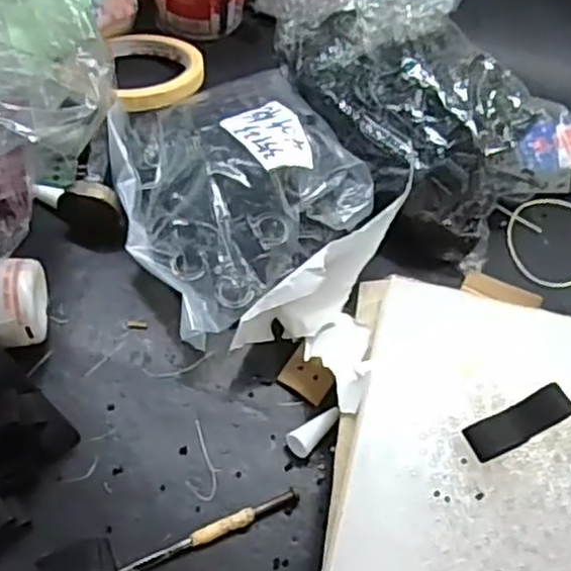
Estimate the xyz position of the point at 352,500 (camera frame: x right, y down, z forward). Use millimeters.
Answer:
(30, 95, 317)

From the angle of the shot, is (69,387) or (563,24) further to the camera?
(563,24)

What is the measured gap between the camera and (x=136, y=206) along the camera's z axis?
1.377 ft

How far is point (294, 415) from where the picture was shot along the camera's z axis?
0.386 m

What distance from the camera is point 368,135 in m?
0.442

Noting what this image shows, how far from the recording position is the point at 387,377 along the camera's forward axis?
351 mm

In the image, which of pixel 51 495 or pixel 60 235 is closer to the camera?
pixel 51 495

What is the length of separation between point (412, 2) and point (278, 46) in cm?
9.6

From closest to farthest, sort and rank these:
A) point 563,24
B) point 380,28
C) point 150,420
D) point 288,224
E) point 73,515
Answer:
point 73,515
point 150,420
point 288,224
point 380,28
point 563,24

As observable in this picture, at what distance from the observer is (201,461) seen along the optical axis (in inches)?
14.35

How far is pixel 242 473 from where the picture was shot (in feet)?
1.194

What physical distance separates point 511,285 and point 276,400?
0.540ft

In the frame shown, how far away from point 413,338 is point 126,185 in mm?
186

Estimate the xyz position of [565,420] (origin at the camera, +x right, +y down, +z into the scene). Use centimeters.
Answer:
(13.4, 6.5, 35.0)

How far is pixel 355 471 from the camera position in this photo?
0.325 m

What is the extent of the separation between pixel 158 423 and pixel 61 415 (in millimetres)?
50

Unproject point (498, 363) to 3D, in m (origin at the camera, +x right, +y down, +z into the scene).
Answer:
(0.107, 0.039, 0.368)

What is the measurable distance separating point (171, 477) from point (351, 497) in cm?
9.5

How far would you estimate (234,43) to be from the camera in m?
0.545

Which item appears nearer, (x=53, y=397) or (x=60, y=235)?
(x=53, y=397)

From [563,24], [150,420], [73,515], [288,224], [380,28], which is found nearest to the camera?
[73,515]

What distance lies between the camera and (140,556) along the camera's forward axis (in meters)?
0.333

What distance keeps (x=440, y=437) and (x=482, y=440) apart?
19 millimetres
